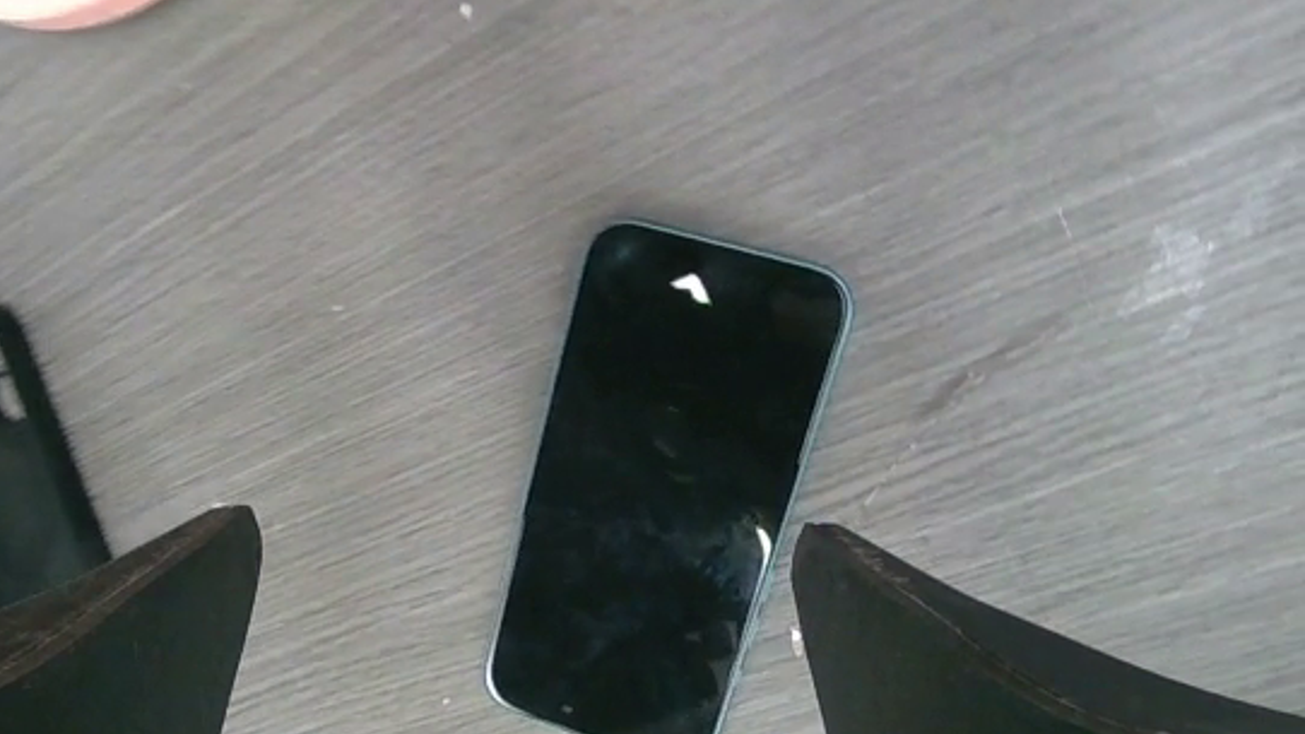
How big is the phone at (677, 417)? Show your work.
True size ≈ 14.3 cm
Opposite edges: (575, 732), (733, 246)
Size in pixels = √((733 - 575)² + (732 - 246)²) = 511 px
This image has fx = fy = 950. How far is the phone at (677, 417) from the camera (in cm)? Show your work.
Depth = focal length × true size / size in pixels = 950 × 14.3 / 511 = 26.6 cm
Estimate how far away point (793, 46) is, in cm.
23.1
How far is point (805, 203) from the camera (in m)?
0.237
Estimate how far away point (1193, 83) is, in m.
0.208
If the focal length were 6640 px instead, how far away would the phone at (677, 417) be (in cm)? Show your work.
Depth = focal length × true size / size in pixels = 6640 × 14.3 / 511 = 185.8 cm
